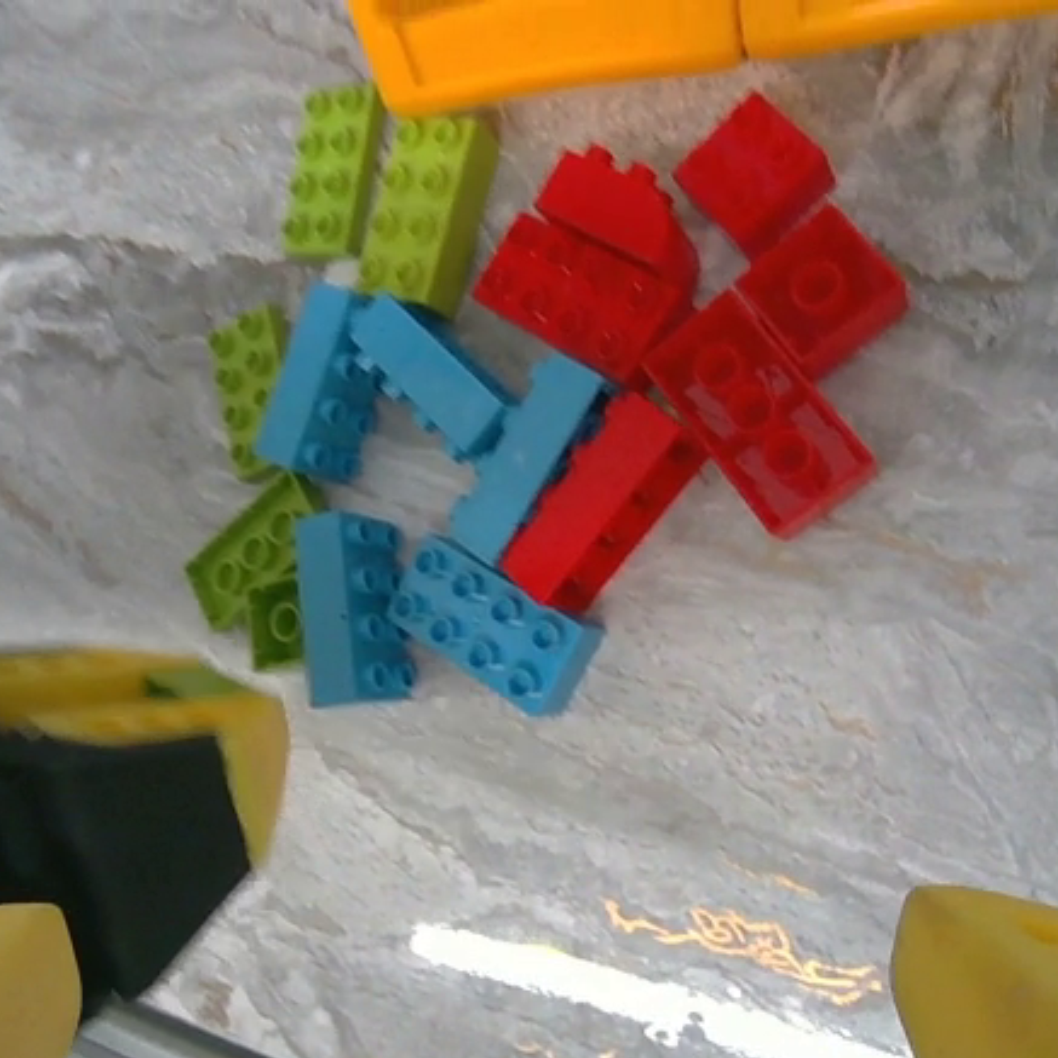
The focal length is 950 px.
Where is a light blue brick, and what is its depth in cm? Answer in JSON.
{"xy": [558, 410], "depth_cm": 27.3}
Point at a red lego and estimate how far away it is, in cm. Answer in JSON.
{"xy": [756, 175], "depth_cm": 26.2}
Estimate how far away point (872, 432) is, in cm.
25.9
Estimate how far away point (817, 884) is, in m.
0.257
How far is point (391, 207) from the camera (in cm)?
32.5
